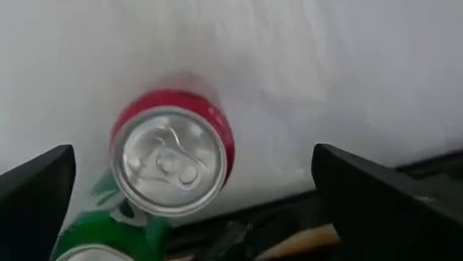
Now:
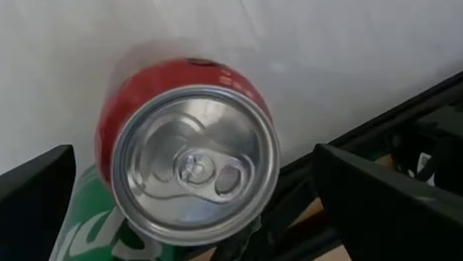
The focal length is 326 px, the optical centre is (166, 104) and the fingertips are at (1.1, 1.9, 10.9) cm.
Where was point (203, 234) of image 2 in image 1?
[168, 209]
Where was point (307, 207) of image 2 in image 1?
[291, 239]
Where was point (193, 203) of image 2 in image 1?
[165, 186]
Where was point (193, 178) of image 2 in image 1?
[165, 169]
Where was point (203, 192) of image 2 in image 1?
[171, 180]
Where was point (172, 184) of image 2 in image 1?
[151, 170]
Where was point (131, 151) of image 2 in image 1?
[130, 143]
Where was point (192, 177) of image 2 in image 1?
[164, 168]
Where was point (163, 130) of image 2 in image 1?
[152, 133]
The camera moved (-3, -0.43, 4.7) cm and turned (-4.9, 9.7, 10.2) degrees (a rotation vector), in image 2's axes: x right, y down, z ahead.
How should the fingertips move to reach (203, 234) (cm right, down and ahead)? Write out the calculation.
In image 1: (168, 209)
Lens distortion: small
With the camera's turn undone = (168, 209) rotated by (4.9, -9.7, -10.2) degrees = (129, 183)
Parallax in x = 129 - 203 = -74 px
Pixels from centre = 129 - 166 = -37 px
Depth = (focal length × move right - pixels from centre × move ahead) / parallax = (326 × (-3) - (-37) × 4.7) / (-74) = (-978 - (-173.9)) / (-74) = -804.1 / (-74) = 10.9 cm
Right of the camera = (x - centre x) × depth / focal length = (203 - 166) × 10.9 / 326 = 1.2 cm
Down from the camera = (y - centre y) × depth / focal length = (234 - 104) × 10.9 / 326 = 4.3 cm
Offset = (right, down, depth) - fingertips = (1.2, 4.3, 10.9) - (1.1, 1.9, 10.9) = (0.1, 2.4, 0.0) cm
Between the fingers? no
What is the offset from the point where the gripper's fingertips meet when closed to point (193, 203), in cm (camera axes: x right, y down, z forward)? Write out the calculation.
In image 1: (165, 186)
Lens distortion: small
With the camera's turn undone = (165, 186) rotated by (4.9, -9.7, -10.2) degrees = (122, 162)
Parallax in x = 122 - 193 = -71 px
Pixels from centre = 122 - 166 = -44 px
Depth = (focal length × move right - pixels from centre × move ahead) / parallax = (326 × (-3) - (-44) × 4.7) / (-71) = (-978 - (-206.8)) / (-71) = -771.2 / (-71) = 10.9 cm
Right of the camera = (x - centre x) × depth / focal length = (193 - 166) × 10.9 / 326 = 0.9 cm
Down from the camera = (y - centre y) × depth / focal length = (203 - 104) × 10.9 / 326 = 3.3 cm
Offset = (right, down, depth) - fingertips = (0.9, 3.3, 10.9) - (1.1, 1.9, 10.9) = (-0.2, 1.4, 0.0) cm
Between the fingers? maybe
